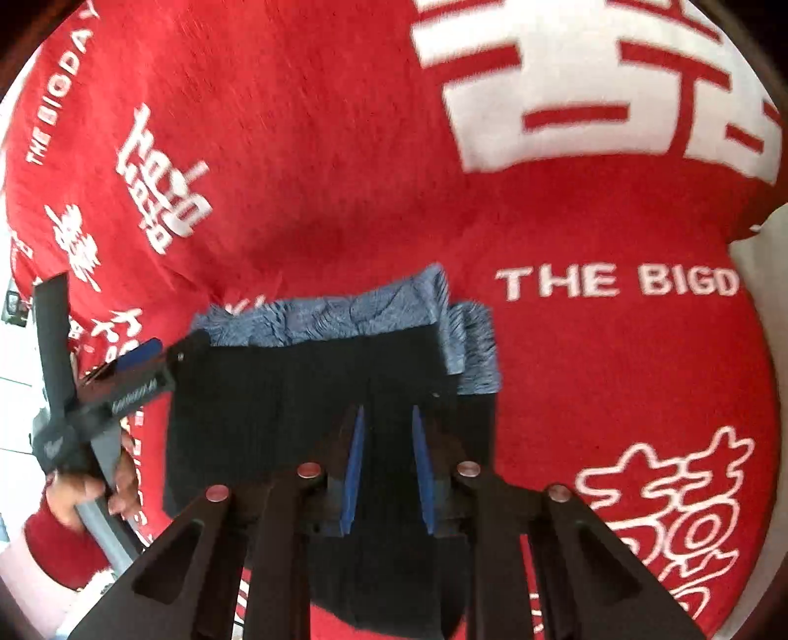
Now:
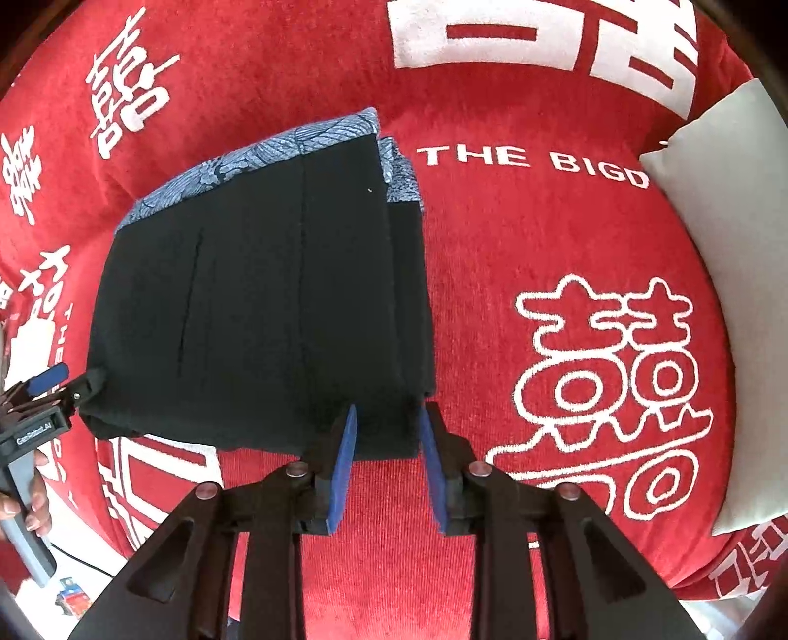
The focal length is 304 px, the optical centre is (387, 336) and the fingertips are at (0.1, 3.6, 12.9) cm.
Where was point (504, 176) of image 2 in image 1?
[592, 312]
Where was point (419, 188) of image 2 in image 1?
[497, 341]
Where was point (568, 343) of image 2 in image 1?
[616, 515]
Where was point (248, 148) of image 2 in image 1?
[309, 317]
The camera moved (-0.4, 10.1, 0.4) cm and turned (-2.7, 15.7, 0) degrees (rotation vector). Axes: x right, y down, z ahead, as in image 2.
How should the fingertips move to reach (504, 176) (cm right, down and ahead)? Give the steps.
Same point in image 1: (592, 312)
Lens distortion: too large to triangulate
Estimated depth ≈ 20.1 cm
Right of the camera ≈ 9.1 cm
Down from the camera ≈ -12.5 cm
From the fingertips = (right, down, depth) − fingertips = (9.1, -12.5, 20.1) − (0.1, 3.6, 12.9) = (9.0, -16.1, 7.2) cm
Between the fingers? no
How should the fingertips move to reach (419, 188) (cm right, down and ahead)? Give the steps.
Same point in image 1: (497, 341)
Lens distortion: too large to triangulate
Estimated depth ≈ 20.9 cm
Right of the camera ≈ 2.4 cm
Down from the camera ≈ -11.1 cm
From the fingertips = (right, down, depth) − fingertips = (2.4, -11.1, 20.9) − (0.1, 3.6, 12.9) = (2.3, -14.7, 8.0) cm
Between the fingers? no
